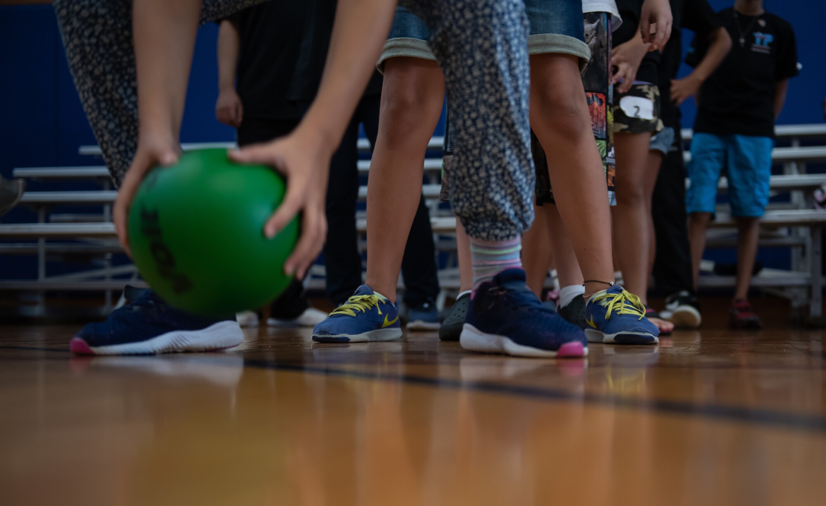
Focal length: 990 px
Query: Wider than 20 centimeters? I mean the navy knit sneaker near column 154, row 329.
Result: no
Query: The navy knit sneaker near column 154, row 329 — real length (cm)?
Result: In the real world, the longest dimension of the navy knit sneaker near column 154, row 329 is about 23.7 centimeters.
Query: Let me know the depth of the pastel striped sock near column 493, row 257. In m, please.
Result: From where the picture was taken, the pastel striped sock near column 493, row 257 is about 1.344 meters away.
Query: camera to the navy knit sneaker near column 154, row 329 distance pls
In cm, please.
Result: Relative to the camera, the navy knit sneaker near column 154, row 329 sits at a depth of 136.7 centimeters.
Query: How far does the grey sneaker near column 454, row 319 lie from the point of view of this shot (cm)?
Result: Looking through the camera, the grey sneaker near column 454, row 319 is about 168.2 centimeters away.
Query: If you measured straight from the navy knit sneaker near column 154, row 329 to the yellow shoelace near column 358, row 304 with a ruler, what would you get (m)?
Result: The navy knit sneaker near column 154, row 329 and the yellow shoelace near column 358, row 304 are 0.380 meters apart.
